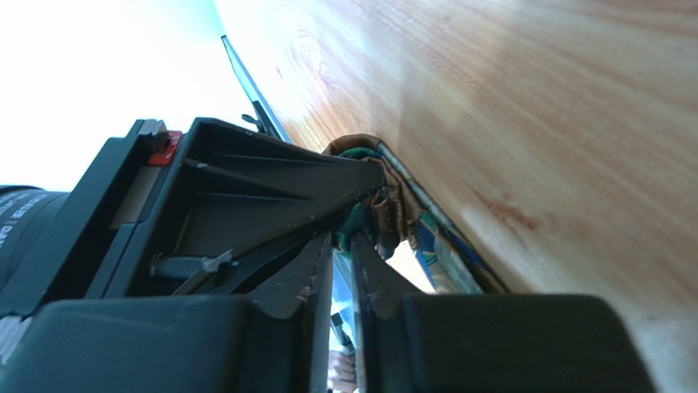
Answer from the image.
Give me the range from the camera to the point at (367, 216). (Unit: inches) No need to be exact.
about 6 inches
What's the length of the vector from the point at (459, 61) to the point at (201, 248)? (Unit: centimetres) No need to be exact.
about 10 centimetres
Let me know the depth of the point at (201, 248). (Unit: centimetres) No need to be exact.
about 12 centimetres
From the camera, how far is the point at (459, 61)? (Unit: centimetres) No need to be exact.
about 9 centimetres
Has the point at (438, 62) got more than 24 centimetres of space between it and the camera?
no
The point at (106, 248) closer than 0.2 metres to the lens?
yes
